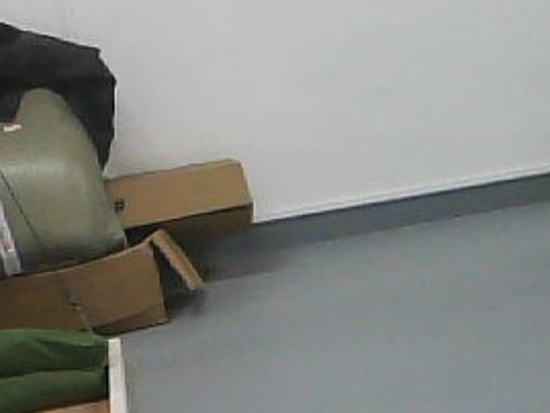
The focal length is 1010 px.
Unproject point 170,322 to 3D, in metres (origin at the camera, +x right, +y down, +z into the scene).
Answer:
(-0.311, 0.347, 3.013)

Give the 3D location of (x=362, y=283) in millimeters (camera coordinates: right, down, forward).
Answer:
(270, 236, 3131)

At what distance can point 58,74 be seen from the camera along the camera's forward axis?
10.132 ft

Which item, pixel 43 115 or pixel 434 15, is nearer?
pixel 43 115

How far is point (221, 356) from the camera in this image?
270.8 centimetres

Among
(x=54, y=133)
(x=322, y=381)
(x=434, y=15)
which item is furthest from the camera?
(x=434, y=15)

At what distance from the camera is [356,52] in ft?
11.455

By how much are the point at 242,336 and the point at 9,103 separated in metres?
0.995

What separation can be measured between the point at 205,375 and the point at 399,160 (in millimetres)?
1326

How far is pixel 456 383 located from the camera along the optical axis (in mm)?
2383

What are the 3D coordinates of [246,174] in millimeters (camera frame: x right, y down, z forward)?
(-98, -110, 3523)

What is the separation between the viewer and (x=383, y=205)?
11.889 feet

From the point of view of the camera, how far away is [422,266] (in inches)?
126.50

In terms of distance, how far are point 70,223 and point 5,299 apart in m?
0.294

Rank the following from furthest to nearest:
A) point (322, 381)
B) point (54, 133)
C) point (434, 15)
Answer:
1. point (434, 15)
2. point (54, 133)
3. point (322, 381)

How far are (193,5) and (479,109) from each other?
105.9 cm

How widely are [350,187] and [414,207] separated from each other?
0.241 m

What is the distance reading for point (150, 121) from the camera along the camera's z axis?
134.72 inches

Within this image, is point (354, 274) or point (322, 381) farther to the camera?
point (354, 274)

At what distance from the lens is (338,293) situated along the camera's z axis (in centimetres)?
307.4

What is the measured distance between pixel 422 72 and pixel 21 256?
153.6cm

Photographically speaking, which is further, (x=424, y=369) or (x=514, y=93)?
(x=514, y=93)

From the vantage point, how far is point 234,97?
135.89 inches
